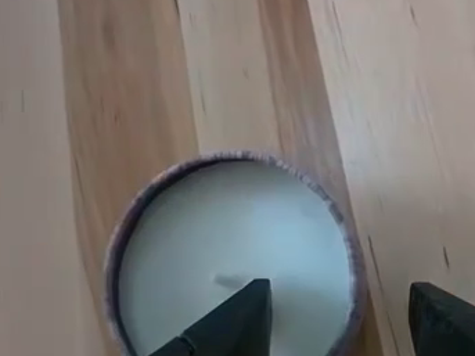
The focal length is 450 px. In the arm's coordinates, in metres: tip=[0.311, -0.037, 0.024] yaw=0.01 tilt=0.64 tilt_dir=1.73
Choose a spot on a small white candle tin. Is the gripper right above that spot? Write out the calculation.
Small white candle tin: at (229, 269)
Going straight down, the gripper lands at: (342, 311)
Offset right in the image ≈ -0.027 m
Offset up in the image ≈ 0.010 m
Image right, in the arm's axes = (cos(yaw), sin(yaw)) = (cos(0.01), sin(0.01)) = (1.000, 0.010)
Image up, in the arm's axes = (-sin(yaw), cos(yaw)) = (-0.010, 1.000)
Move = offset right × image right + offset up × image up = -0.027 × (1.000, 0.010) + 0.010 × (-0.010, 1.000) = (-0.027, 0.010) m
Goal = tip + move = (0.311, -0.037) + (-0.027, 0.010) = (0.284, -0.027) m
Length of the move = √((-0.027)² + 0.010²) = 0.029 m
Lined up (within 0.02 m)? 0.029 ≥ 0.02, so no
